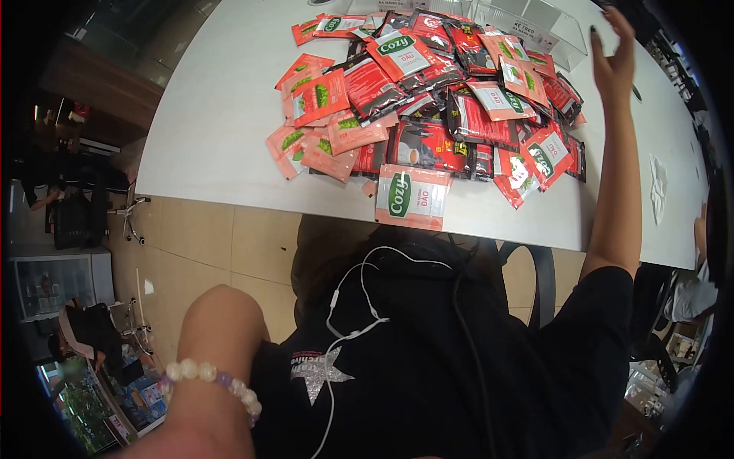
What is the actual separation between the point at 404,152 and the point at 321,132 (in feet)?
0.331

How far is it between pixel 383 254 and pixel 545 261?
34.9cm

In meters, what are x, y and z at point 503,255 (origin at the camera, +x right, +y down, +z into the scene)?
(0.408, 0.077, 0.601)

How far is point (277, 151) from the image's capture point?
0.915ft

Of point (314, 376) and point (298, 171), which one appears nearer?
point (314, 376)

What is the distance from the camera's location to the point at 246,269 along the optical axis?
1.062 metres

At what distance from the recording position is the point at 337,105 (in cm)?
24.3

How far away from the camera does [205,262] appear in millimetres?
1089

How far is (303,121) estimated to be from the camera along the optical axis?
25.7 cm

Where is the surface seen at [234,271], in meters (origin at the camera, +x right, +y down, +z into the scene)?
(-0.681, 0.220, 1.070)

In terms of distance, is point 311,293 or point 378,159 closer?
point 378,159

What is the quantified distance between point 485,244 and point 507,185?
0.921 feet

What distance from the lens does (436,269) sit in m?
0.341

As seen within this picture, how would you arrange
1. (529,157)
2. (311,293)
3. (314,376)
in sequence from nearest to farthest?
(314,376)
(529,157)
(311,293)

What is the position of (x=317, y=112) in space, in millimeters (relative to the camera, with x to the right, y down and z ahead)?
(-57, -140, 251)

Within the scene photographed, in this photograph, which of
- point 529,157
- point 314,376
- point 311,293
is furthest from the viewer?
point 311,293

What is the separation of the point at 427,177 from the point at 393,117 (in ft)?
0.260

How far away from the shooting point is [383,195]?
0.255 metres

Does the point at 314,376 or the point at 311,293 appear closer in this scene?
the point at 314,376

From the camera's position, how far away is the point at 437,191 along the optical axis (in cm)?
24.5

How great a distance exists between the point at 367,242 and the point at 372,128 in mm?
303

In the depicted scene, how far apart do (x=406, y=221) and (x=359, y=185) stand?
2.70 inches

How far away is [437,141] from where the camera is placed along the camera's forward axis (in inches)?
9.41
